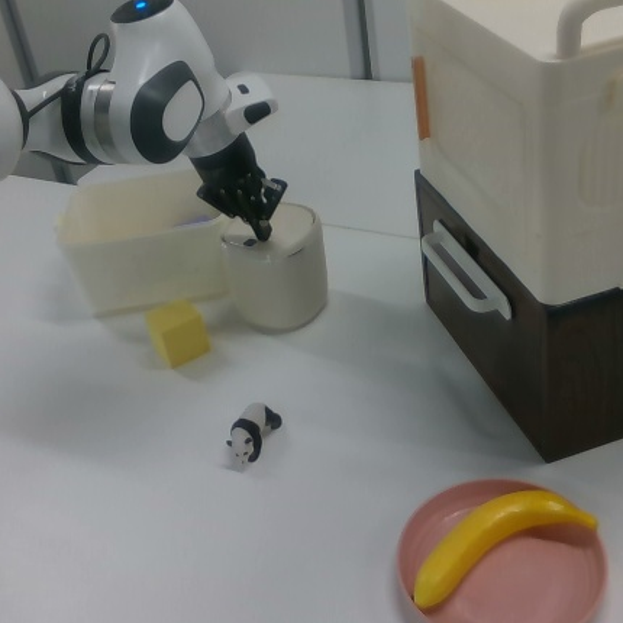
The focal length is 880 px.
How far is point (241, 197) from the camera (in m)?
1.094
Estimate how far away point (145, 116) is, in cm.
87.5
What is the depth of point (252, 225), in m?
1.148
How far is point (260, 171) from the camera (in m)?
1.080
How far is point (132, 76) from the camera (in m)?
0.883
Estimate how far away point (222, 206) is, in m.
1.136
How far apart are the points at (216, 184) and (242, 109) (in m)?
0.104
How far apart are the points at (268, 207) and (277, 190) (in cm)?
3.1
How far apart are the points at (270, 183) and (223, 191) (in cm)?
6.1
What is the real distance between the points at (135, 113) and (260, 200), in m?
0.282
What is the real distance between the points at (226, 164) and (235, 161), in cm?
1.1
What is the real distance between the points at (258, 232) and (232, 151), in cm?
15.6
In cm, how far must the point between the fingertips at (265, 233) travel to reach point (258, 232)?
1.9
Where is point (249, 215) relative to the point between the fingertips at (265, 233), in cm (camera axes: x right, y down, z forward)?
-1.7, -2.2, -4.5
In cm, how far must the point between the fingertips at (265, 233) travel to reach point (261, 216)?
5.5
